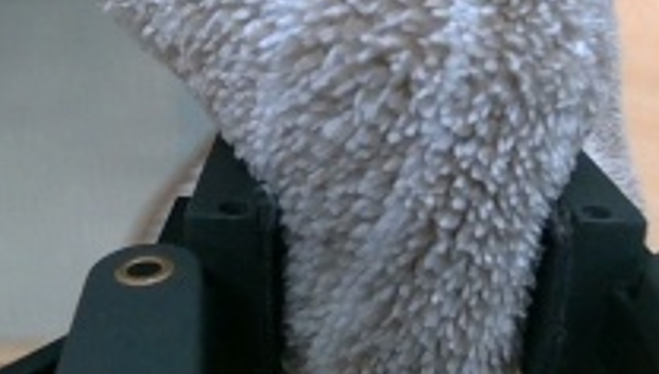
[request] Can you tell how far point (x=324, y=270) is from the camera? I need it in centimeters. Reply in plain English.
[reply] Approximately 8.3 cm.
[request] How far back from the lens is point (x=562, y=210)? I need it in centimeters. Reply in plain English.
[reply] Depth: 8.1 cm.
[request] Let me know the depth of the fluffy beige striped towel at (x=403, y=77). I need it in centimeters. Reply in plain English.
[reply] The depth is 7.8 cm.
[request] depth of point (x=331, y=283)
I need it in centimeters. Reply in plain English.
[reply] Maybe 8.3 cm.
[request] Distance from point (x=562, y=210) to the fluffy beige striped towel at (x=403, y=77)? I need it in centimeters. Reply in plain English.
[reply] Straight line: 2.4 cm.
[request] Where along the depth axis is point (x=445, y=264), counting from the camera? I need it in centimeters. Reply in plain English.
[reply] 8.1 cm.
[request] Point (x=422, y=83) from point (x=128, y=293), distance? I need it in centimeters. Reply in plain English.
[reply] Just about 3.9 cm.
